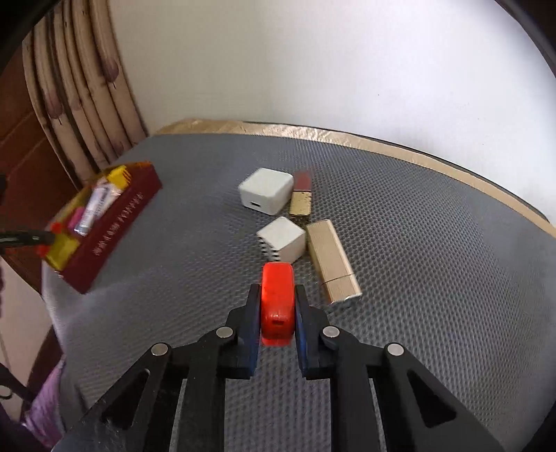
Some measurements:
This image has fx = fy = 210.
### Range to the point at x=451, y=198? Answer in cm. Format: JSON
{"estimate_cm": 21.3}

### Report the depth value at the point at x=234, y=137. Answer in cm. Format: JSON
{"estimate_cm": 40.4}

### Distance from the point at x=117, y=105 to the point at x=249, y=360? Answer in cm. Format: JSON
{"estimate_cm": 102.4}

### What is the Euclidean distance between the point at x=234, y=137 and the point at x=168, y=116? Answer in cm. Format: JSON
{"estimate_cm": 43.5}

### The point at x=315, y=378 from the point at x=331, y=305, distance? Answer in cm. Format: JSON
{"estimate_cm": 9.8}

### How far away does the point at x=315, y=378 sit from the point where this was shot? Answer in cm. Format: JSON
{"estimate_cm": 6.4}

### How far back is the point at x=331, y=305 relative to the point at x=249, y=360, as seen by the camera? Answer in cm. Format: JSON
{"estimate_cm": 9.2}

